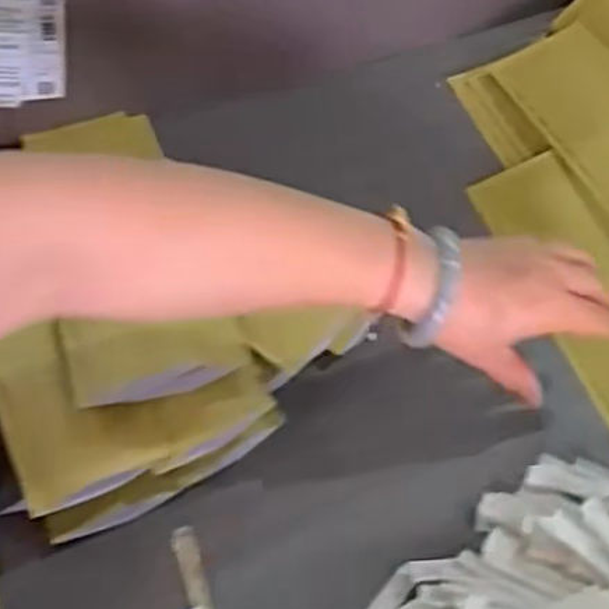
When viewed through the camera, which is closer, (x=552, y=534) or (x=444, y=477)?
(x=552, y=534)

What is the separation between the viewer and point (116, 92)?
0.697 m

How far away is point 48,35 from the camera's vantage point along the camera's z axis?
62.8 centimetres

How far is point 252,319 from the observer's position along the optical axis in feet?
1.894

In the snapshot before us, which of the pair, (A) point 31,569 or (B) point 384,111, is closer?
(A) point 31,569

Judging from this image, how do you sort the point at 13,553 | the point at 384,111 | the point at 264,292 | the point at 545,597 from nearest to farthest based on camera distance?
1. the point at 264,292
2. the point at 545,597
3. the point at 13,553
4. the point at 384,111

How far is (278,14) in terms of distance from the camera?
689 mm

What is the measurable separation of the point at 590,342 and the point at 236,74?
0.364 meters

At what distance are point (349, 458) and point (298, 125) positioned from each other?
31.1 centimetres

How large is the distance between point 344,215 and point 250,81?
0.318 metres

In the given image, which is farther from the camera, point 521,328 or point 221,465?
point 221,465

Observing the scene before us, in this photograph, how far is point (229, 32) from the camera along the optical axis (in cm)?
68.8

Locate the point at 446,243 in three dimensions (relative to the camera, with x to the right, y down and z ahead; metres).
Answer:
(0.080, -0.034, 0.476)

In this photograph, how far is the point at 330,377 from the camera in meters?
0.591

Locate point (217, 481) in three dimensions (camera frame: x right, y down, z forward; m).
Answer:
(-0.051, 0.106, 0.558)

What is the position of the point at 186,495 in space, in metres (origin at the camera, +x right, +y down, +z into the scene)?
(-0.068, 0.112, 0.551)

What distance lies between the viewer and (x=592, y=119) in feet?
2.153

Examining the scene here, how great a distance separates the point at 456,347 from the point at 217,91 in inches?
13.80

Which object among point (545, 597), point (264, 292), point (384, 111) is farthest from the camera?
point (384, 111)

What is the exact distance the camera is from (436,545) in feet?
1.747

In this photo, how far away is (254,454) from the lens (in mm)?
566

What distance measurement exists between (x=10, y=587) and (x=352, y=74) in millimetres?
461

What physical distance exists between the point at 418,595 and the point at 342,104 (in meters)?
0.414
